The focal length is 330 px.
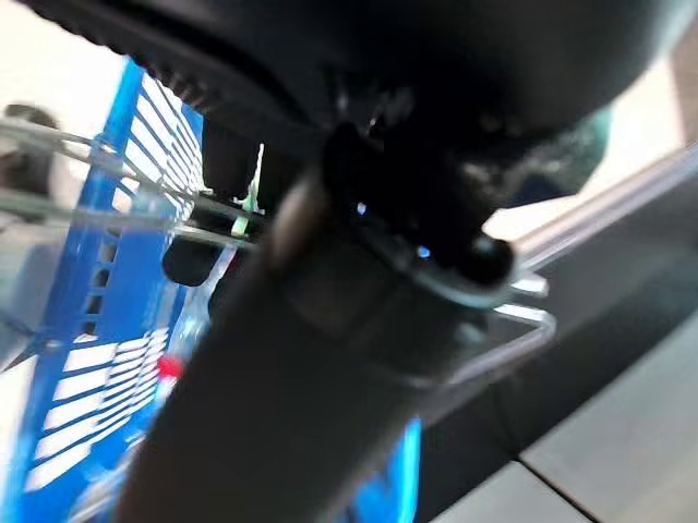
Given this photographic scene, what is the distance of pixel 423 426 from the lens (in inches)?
20.09

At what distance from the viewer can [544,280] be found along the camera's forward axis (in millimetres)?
542

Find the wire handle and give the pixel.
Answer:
(120, 220)

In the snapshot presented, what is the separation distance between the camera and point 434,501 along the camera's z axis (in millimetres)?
533

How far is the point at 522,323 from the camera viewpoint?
1.781 feet
